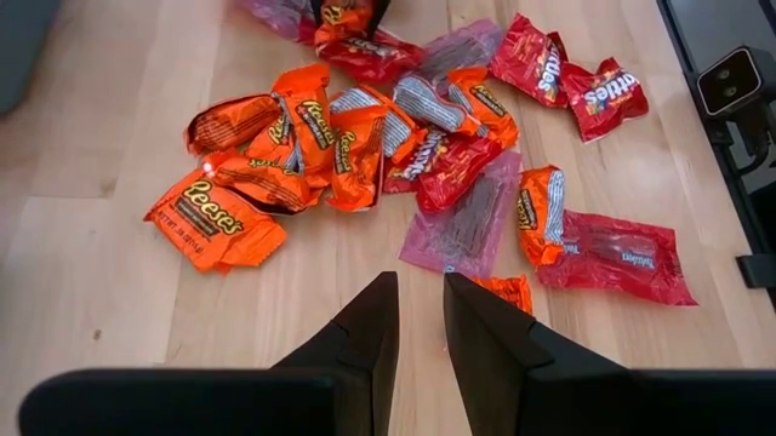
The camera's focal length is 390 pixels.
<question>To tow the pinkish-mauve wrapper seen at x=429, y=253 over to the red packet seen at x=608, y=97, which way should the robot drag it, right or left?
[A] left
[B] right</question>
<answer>B</answer>
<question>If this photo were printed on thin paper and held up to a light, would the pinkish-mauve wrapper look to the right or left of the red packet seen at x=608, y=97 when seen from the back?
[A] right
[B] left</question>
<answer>A</answer>
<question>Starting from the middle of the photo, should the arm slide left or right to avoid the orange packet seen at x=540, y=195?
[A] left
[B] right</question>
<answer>A</answer>
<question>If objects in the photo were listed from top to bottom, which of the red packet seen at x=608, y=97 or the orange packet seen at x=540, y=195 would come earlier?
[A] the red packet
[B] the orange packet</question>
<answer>A</answer>
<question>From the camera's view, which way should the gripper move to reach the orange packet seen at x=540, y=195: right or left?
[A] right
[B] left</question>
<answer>A</answer>
